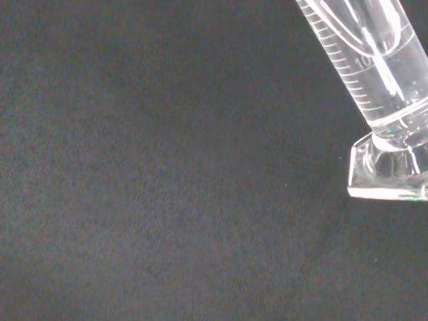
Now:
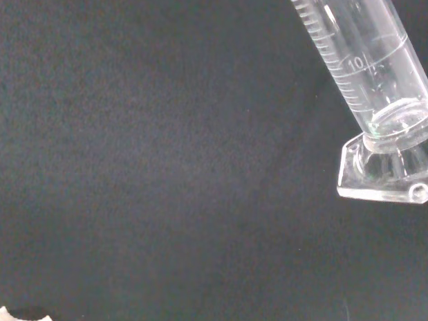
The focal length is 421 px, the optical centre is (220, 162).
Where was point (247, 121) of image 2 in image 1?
[285, 196]
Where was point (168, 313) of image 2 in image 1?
out of view
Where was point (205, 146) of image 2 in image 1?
[237, 222]
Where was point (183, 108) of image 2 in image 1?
[214, 179]
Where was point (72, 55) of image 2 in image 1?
[104, 120]
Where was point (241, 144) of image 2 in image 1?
[277, 222]
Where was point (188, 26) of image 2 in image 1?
[223, 94]
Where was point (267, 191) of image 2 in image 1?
[306, 281]
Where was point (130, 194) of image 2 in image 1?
[150, 272]
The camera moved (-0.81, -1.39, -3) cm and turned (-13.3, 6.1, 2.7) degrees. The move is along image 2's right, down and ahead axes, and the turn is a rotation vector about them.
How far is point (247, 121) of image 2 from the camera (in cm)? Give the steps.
Same point in image 1: (285, 196)
Lens distortion: small
Corrected for the turn = (285, 196) rotated by (13.3, -6.1, -2.7) degrees = (239, 96)
Shift in y = 96 - 121 = -25 px
Pixels from centre = 96 - 162 = -66 px
Depth = (focal length * move down - pixels from centre * move ahead) / shift = (421 * (-1.39) - (-66) * (-3)) / (-25) = (-585.19 - 198) / (-25) = -783.19 / (-25) = 31.3 cm
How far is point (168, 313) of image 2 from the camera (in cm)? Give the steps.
Same point in image 1: out of view, so can't triangulate
Depth ≈ 37.5 cm
